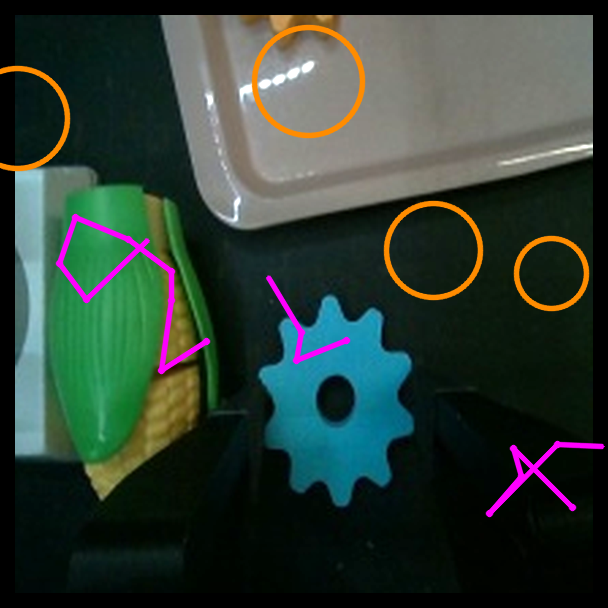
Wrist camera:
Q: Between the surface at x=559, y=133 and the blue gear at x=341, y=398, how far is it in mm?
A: Approximately 101 millimeters
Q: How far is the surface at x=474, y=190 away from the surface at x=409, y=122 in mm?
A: Approximately 29 millimeters
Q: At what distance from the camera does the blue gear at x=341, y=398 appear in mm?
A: Approximately 143 millimeters
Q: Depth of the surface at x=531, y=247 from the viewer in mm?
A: Approximately 143 millimeters
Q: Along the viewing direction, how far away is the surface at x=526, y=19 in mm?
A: Approximately 144 millimeters
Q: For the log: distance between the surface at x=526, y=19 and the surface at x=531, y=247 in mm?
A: Approximately 59 millimeters
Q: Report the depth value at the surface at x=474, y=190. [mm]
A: Approximately 145 millimeters
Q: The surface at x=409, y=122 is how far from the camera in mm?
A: Approximately 145 millimeters
